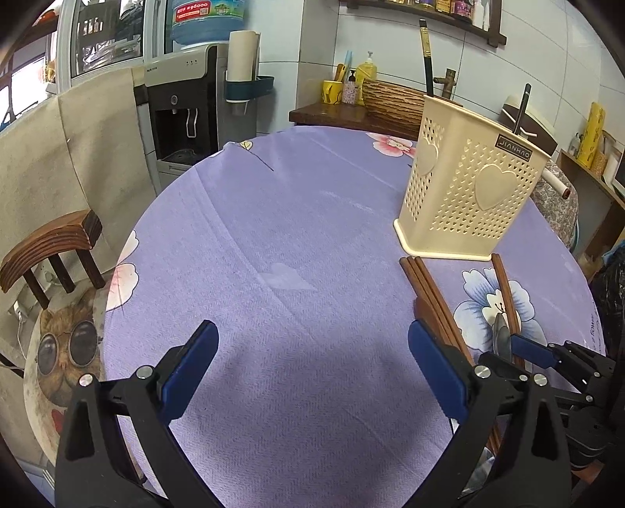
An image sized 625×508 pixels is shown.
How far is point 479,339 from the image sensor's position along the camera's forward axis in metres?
0.166

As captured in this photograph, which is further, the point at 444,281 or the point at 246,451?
the point at 444,281

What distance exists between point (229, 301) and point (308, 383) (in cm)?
8.8

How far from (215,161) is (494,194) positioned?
0.387m

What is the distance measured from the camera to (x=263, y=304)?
18.1 centimetres

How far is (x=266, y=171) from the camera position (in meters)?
0.336

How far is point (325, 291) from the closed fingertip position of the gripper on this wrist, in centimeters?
6.7

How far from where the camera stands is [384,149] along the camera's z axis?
45.5 centimetres

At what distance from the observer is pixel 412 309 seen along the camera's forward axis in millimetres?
188

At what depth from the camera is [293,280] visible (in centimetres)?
20.1

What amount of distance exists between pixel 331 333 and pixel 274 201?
0.580 ft

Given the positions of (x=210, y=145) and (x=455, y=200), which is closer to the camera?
(x=455, y=200)

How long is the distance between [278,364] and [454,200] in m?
0.198

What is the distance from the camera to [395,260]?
0.229 meters

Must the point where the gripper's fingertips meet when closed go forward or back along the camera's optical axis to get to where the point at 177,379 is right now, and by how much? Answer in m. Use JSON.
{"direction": "back", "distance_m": 0.064}

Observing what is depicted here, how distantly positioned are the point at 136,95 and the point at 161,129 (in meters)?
0.184

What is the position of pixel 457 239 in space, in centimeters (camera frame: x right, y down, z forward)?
(15.3, -1.4, 22.2)

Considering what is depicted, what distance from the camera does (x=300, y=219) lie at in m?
0.261

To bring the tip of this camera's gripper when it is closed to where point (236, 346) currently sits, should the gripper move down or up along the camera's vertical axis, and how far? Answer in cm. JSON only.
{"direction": "down", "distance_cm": 3.1}

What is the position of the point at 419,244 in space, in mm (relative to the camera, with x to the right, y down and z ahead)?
(109, -9, 228)

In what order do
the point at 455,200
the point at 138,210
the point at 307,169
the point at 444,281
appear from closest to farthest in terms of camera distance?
1. the point at 455,200
2. the point at 444,281
3. the point at 307,169
4. the point at 138,210

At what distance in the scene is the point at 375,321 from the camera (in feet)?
0.585

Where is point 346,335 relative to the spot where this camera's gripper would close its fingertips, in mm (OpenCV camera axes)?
(25, 26, 38)

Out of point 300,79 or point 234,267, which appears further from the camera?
point 300,79

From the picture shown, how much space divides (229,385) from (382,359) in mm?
107

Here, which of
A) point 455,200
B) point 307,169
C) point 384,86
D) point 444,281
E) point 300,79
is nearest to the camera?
point 455,200

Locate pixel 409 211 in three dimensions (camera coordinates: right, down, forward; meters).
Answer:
(0.101, -0.043, 0.235)
